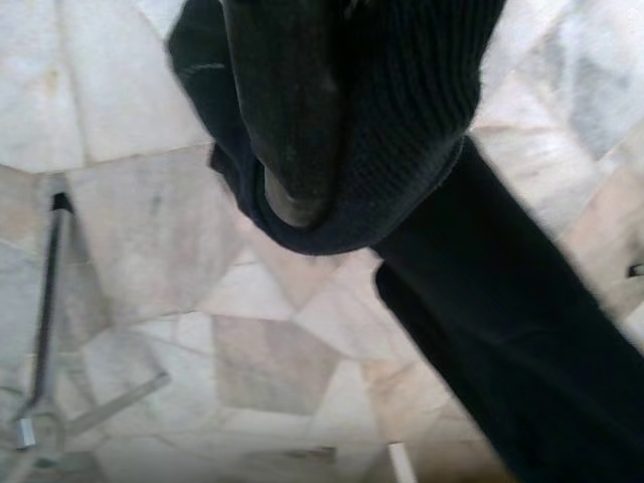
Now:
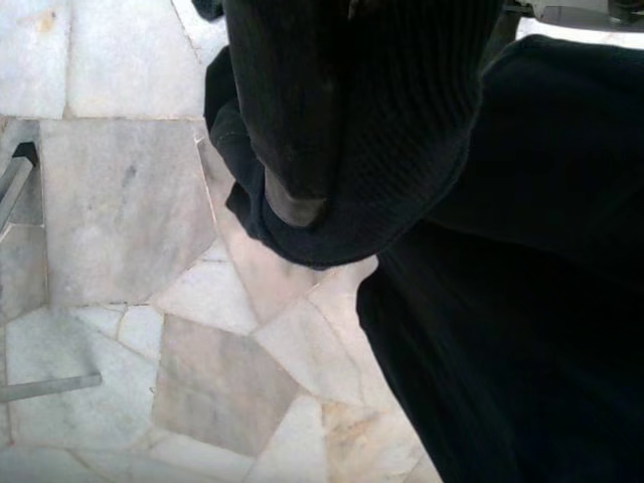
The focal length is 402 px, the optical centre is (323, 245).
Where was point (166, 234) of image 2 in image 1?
[199, 249]
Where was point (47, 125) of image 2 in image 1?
[73, 174]
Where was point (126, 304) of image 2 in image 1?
[177, 313]
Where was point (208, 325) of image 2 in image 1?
[251, 317]
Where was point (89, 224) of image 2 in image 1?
[129, 253]
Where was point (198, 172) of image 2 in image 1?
[217, 190]
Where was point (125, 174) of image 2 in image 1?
[152, 204]
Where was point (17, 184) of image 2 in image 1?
[62, 233]
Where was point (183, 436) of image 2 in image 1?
[248, 409]
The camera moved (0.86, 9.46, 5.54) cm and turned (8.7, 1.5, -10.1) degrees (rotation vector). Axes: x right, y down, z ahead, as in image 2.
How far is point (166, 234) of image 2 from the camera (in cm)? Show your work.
Same point in image 1: (199, 249)
Lens distortion: small
With the camera's turn undone = (199, 249) rotated by (-8.7, -1.5, 10.1) degrees = (182, 287)
Disparity in y = 287 - 234 = 53 px
Pixels from centre = 287 - 245 = 42 px
Depth = (focal length × move down - pixels from centre × move ahead) / disparity = (402 × 9.46 - 42 × 5.54) / 53 = (3802.92 - 232.68) / 53 = 3570.24 / 53 = 67.4 cm
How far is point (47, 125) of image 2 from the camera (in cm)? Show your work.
Same point in image 1: (73, 174)
Lens distortion: small
With the camera's turn undone = (73, 174) rotated by (-8.7, -1.5, 10.1) degrees = (75, 192)
Disparity in y = 192 - 125 = 67 px
Pixels from centre = 192 - 245 = -53 px
Depth = (focal length × move down - pixels from centre × move ahead) / disparity = (402 × 9.46 - (-53) × 5.54) / 67 = (3802.92 - (-293.62)) / 67 = 4096.54 / 67 = 61.1 cm
